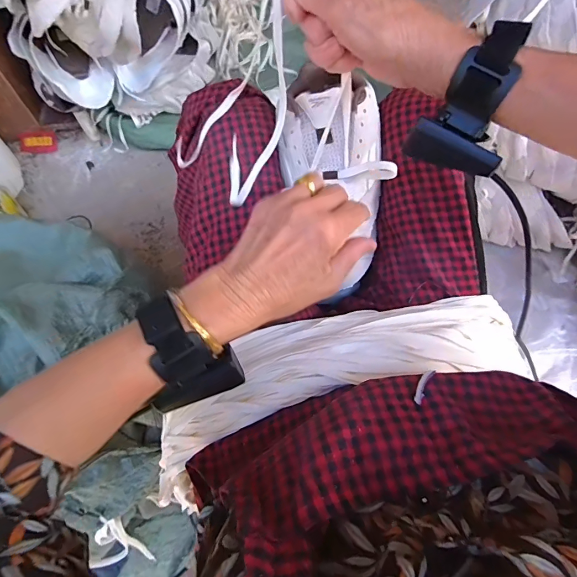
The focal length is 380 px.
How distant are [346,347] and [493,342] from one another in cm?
15.4

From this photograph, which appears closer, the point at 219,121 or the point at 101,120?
the point at 219,121

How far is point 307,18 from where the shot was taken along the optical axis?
0.961ft

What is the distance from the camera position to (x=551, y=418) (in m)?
0.245

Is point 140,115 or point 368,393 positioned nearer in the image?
point 368,393

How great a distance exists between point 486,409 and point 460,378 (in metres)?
0.025

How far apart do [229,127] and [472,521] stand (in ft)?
1.278

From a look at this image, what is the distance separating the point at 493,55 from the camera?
0.237 m

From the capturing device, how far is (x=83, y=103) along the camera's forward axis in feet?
2.576

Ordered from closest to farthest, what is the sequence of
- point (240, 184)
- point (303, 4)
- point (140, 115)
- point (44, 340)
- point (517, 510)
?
point (517, 510) → point (303, 4) → point (240, 184) → point (44, 340) → point (140, 115)

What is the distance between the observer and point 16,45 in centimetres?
74.9

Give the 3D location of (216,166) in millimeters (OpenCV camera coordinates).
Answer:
(-75, -129, 406)

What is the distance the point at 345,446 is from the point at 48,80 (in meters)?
0.878

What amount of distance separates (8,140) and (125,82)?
38.7 cm

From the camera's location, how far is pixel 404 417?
249 mm

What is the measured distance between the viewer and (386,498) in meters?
0.219

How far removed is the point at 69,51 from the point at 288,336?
0.785 metres

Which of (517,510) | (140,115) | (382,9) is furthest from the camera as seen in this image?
(140,115)

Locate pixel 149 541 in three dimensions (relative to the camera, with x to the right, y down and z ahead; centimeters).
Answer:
(-22.9, 41.9, 63.6)

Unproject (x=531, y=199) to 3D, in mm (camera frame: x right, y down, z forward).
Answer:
(478, -175, 754)

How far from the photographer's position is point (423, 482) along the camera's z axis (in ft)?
0.718

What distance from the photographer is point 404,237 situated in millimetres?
412

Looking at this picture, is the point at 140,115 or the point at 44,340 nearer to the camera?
the point at 44,340
